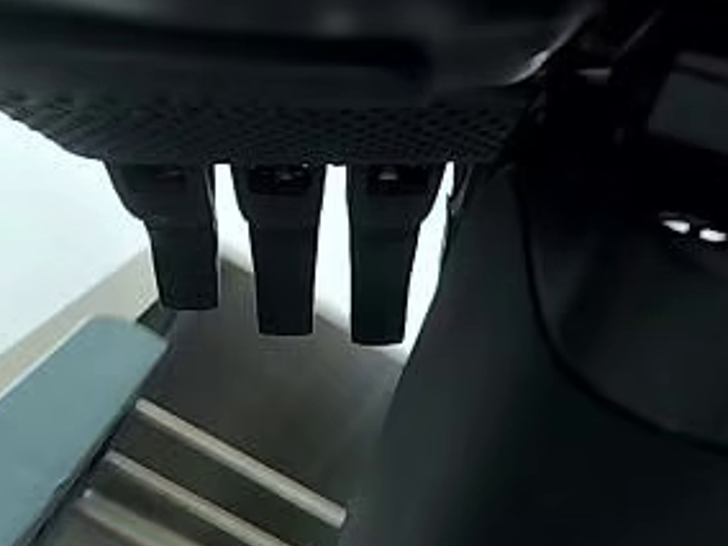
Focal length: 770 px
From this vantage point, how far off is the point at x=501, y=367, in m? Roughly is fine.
Estimated at 0.06 meters.
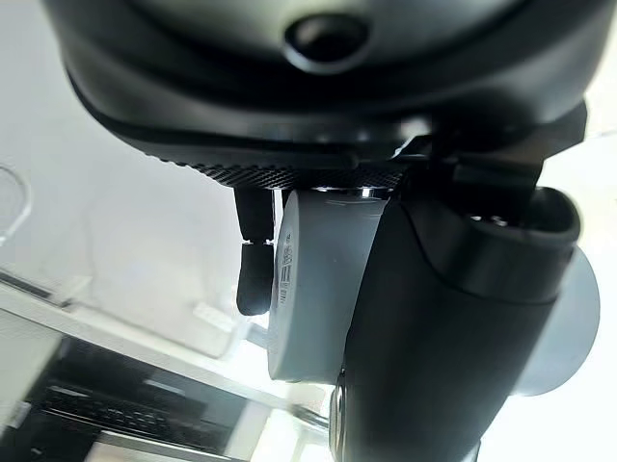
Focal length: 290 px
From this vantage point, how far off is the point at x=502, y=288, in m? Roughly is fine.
Estimated at 0.05 meters.
